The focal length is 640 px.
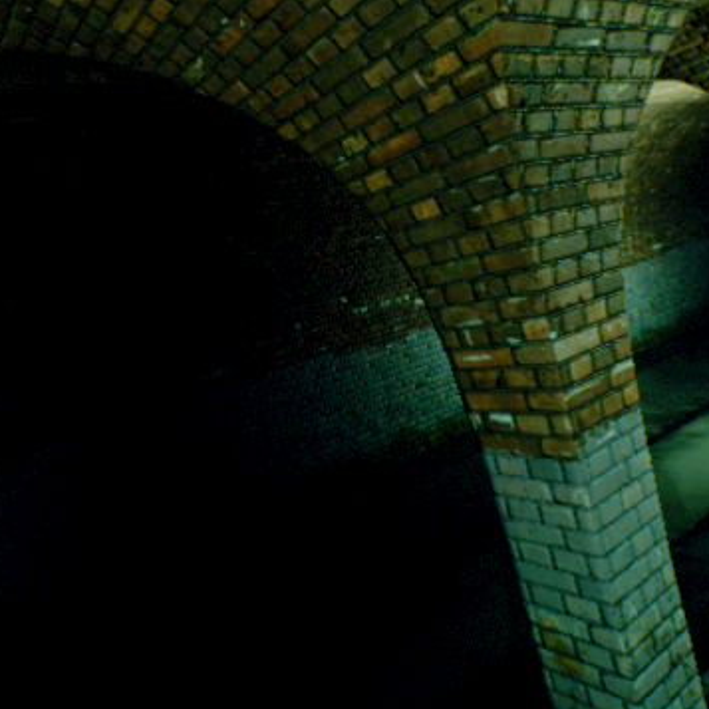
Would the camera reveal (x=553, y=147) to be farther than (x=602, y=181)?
No

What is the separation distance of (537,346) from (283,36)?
1527 millimetres

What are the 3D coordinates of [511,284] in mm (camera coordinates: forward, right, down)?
(2478, 574, -280)

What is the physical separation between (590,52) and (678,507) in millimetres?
6442

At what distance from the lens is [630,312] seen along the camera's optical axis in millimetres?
12528

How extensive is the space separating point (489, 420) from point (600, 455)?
1.39 ft

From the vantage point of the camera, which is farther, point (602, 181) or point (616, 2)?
point (602, 181)

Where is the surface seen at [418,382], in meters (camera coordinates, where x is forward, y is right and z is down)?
(9.03, 0.81, 0.32)

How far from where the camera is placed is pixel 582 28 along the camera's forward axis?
2202 millimetres

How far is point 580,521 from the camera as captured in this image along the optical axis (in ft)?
8.60

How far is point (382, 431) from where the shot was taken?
8.57m

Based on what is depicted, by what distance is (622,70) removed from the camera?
2.47 meters

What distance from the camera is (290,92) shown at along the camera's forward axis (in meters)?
2.54

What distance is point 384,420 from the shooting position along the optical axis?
8.61m

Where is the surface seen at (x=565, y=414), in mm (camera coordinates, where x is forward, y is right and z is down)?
(2519, 758, 198)

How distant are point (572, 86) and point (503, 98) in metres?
0.38

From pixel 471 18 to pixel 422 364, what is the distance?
7262mm

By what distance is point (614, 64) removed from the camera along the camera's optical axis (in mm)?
2422

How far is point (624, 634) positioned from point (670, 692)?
372mm

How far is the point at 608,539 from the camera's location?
8.64ft
